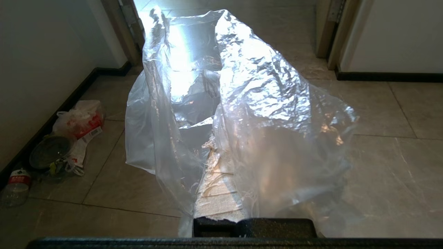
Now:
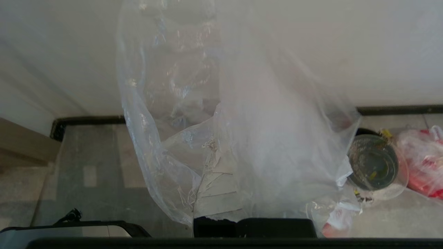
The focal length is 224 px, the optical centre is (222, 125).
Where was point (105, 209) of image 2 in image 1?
out of view
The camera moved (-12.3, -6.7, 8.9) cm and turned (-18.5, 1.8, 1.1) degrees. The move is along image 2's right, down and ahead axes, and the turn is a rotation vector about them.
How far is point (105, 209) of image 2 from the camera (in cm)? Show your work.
In image 1: out of view, so can't triangulate
Depth by eye ~ 67.1 cm
